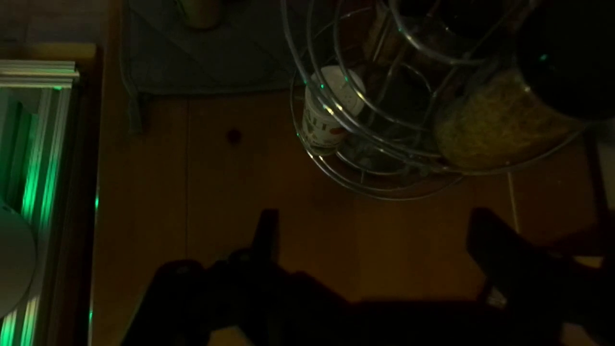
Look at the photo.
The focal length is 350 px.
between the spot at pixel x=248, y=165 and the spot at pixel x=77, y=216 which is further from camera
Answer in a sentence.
Of the two, the spot at pixel x=248, y=165 and the spot at pixel x=77, y=216, the farther is the spot at pixel x=77, y=216.

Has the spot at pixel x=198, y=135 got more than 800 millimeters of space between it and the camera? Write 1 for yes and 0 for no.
0

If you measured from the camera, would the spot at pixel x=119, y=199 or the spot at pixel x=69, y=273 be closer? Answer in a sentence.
Of the spot at pixel x=69, y=273 and the spot at pixel x=119, y=199, the one nearer the lens is the spot at pixel x=119, y=199.

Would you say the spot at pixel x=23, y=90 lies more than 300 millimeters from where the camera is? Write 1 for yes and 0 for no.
1

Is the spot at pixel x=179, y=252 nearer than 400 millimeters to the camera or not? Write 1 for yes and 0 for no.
1

